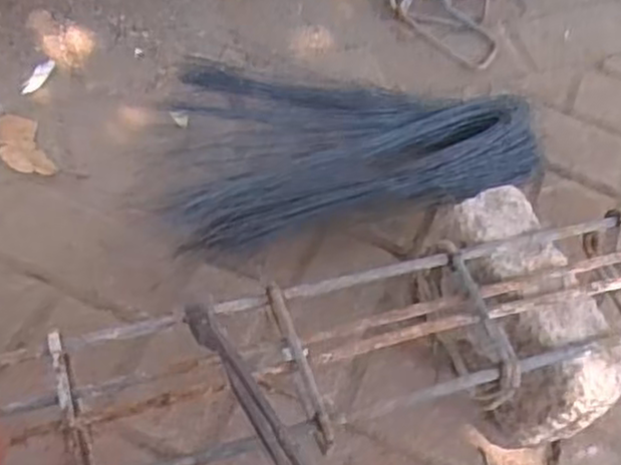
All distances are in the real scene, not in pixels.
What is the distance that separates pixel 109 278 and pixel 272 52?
14.01 inches

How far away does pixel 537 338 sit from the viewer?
635 millimetres

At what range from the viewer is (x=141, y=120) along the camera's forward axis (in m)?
0.87

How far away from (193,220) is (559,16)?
0.59m

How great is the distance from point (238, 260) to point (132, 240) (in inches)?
4.47

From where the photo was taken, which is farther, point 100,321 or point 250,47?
point 250,47

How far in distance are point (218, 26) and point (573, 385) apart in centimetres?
60.4

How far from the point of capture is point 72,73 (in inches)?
34.89

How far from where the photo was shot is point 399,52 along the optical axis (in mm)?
961

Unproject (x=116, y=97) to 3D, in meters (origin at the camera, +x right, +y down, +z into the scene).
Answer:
(-0.226, -0.157, 0.878)

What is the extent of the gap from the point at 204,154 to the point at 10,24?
0.29 meters

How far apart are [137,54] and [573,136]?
54.4 cm

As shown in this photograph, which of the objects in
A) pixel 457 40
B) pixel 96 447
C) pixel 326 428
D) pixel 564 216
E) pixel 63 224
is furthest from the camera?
pixel 457 40

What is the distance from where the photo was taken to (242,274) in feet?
2.60

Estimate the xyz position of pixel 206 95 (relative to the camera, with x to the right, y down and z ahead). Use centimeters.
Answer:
(-12.4, -16.3, 89.4)

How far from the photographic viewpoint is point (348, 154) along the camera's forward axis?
84.8 cm

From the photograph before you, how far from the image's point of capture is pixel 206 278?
2.569 ft

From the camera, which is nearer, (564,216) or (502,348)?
(502,348)

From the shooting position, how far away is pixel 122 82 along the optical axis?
89.0 centimetres

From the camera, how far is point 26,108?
857mm

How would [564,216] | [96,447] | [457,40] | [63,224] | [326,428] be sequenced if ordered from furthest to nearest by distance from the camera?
[457,40], [564,216], [63,224], [96,447], [326,428]

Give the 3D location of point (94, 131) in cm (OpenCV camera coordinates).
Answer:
(-24.4, -11.4, 85.0)

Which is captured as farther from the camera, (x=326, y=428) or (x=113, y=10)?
(x=113, y=10)
